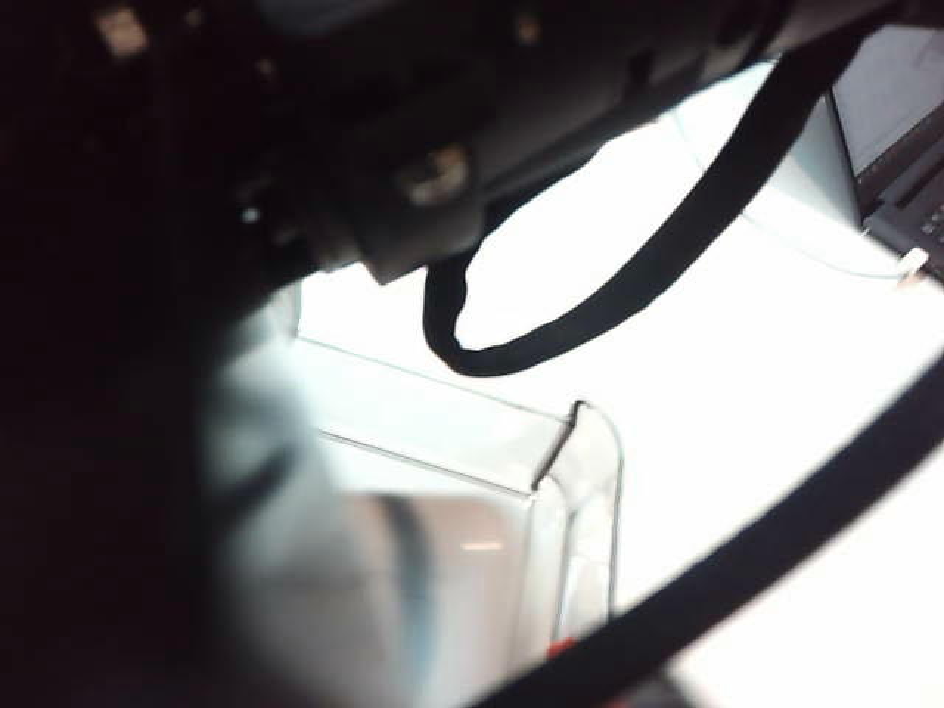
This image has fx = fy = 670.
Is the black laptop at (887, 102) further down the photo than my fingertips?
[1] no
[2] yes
1
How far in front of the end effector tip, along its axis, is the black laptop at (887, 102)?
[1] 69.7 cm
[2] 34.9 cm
2
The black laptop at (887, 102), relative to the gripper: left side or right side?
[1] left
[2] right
2
